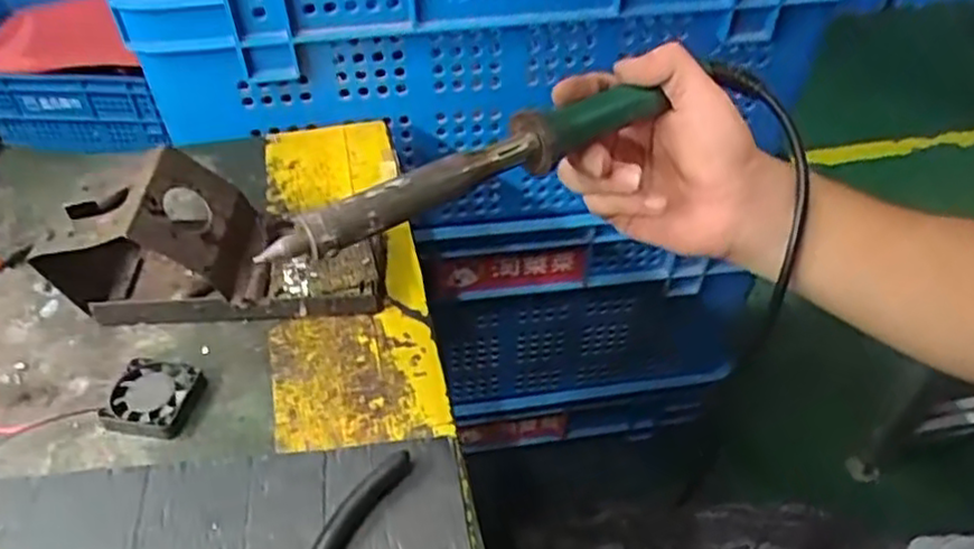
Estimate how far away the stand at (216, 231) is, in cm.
42.8
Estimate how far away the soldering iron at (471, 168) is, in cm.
35.6
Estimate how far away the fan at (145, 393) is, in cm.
39.2
